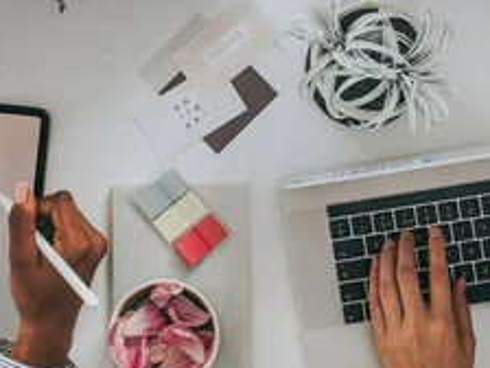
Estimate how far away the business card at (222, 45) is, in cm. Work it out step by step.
Edges: (181, 74), (265, 15)
True size: about 11.1 cm
Size in the image = sqrt((265 - 181)^2 + (74 - 15)^2) = 103 px
Focal length: about 980 px
Distance = focal length * true size / size in the image = 980 * 11.1 / 103 = 105.6 cm
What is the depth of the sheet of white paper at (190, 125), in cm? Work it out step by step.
Edges: (145, 139), (232, 83)
True size: about 11.3 cm
Size in the image = sqrt((232 - 145)^2 + (139 - 83)^2) = 103 px
Distance = focal length * true size / size in the image = 980 * 11.3 / 103 = 107.5 cm
